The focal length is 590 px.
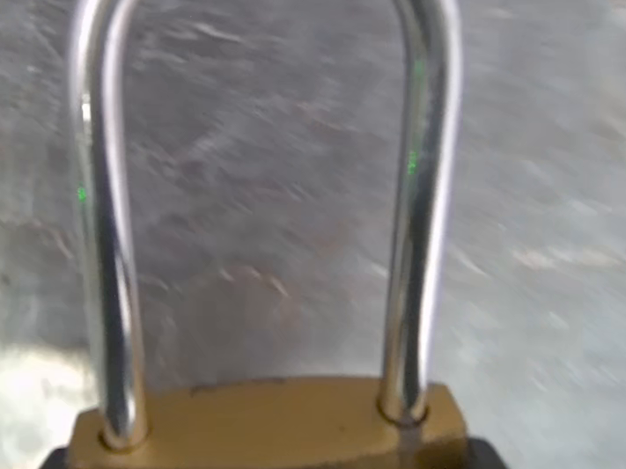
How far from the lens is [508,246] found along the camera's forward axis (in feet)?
0.46

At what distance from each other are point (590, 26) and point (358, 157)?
55 mm

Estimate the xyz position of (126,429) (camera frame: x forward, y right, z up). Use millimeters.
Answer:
(85, -26, -25)

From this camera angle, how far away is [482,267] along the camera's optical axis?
0.14 metres

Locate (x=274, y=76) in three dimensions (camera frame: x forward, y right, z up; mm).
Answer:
(104, -7, 27)

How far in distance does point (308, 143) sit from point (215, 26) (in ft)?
0.09

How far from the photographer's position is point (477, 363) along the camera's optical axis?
15.1 cm

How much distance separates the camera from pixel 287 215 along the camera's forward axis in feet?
0.38

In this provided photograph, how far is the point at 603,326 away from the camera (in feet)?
0.53

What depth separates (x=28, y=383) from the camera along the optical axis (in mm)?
111

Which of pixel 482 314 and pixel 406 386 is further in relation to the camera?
pixel 482 314

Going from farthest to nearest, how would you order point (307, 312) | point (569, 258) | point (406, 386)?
point (569, 258)
point (307, 312)
point (406, 386)

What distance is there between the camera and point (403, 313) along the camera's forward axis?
0.09m

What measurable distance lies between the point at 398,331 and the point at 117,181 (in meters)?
0.05

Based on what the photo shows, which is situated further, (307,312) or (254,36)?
(307,312)

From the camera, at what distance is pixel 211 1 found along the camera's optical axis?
94 mm

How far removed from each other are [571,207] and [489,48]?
0.04 metres

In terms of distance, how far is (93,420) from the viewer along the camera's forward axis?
0.09 meters

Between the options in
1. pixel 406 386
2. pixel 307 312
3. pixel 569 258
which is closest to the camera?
pixel 406 386

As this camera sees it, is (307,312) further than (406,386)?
Yes

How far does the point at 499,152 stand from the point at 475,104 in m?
0.01

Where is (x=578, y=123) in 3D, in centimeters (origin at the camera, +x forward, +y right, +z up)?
(13.3, 5.7, 2.3)
